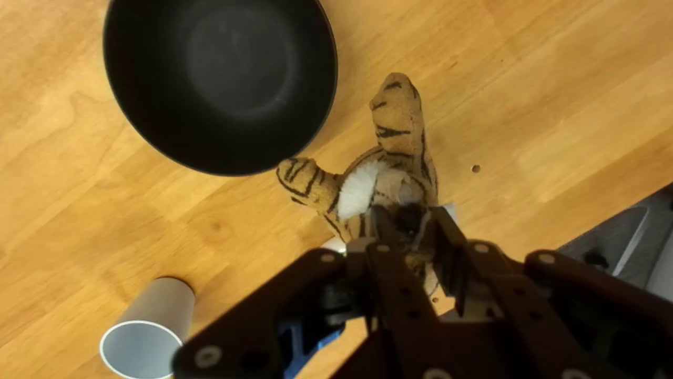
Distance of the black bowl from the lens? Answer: 35.2 cm.
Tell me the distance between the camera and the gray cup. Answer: 40.8 cm.
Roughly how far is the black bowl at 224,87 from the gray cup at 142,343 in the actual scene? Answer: 28.1 cm.
